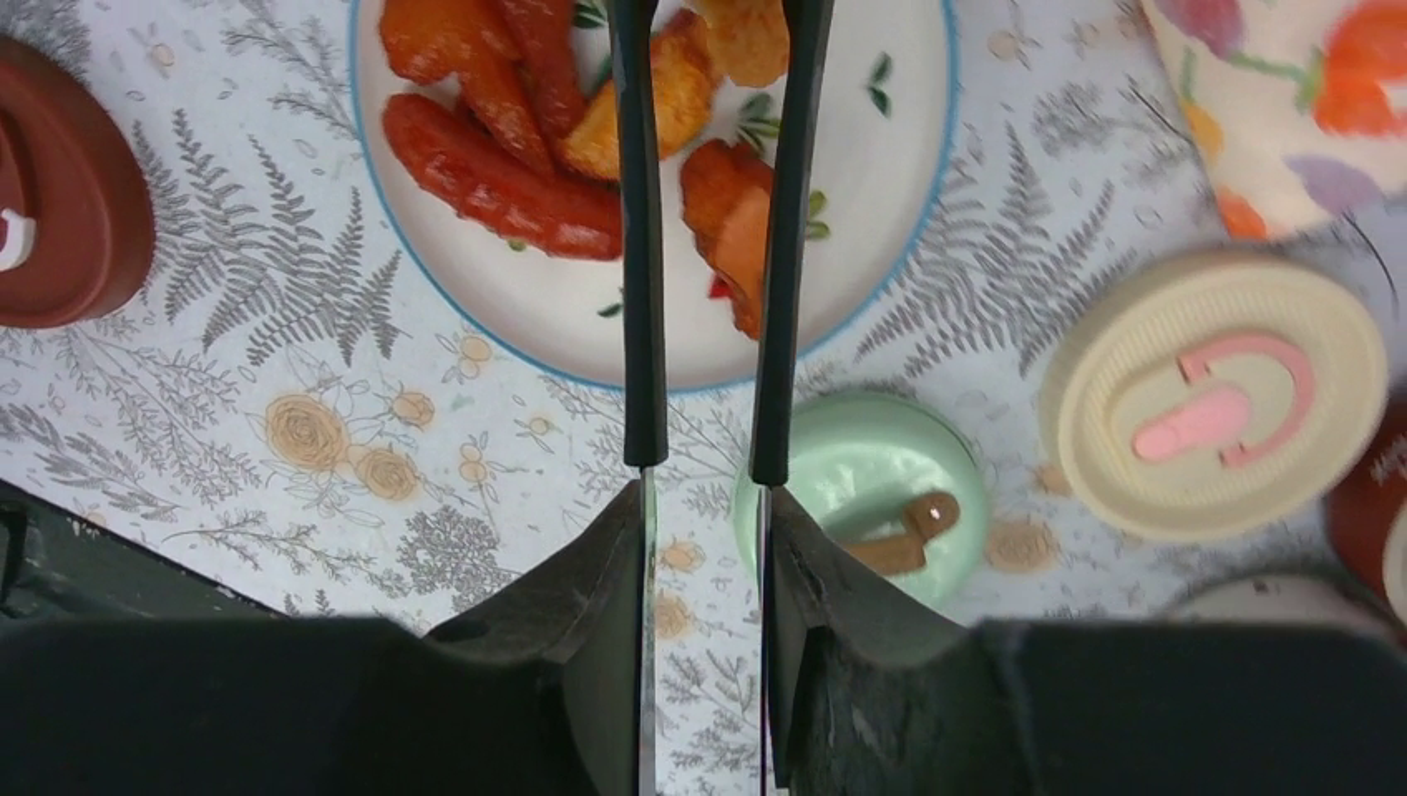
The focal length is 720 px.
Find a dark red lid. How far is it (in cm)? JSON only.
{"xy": [75, 203], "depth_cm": 27.8}
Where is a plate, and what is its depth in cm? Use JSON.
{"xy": [540, 302], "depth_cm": 28.4}
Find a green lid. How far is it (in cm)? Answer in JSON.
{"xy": [881, 455], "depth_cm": 28.5}
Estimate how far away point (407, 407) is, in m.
0.32
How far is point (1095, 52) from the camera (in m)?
0.24
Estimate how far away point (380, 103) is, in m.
0.25
